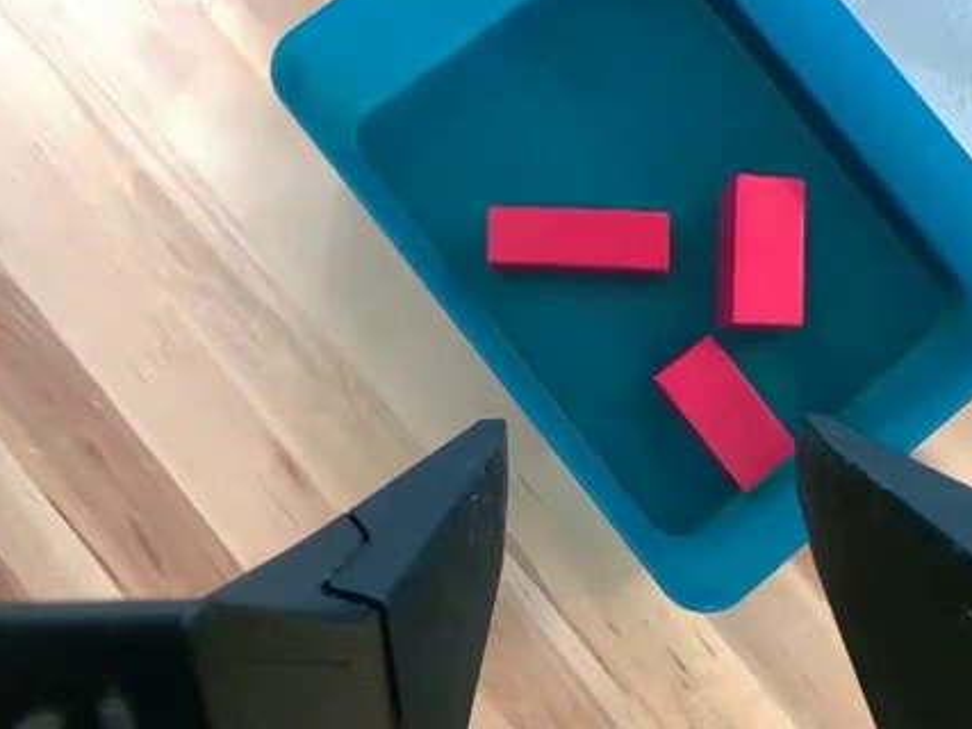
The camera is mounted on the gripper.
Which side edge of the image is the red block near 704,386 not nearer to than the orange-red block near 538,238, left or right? left
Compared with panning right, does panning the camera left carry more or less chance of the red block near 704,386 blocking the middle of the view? less
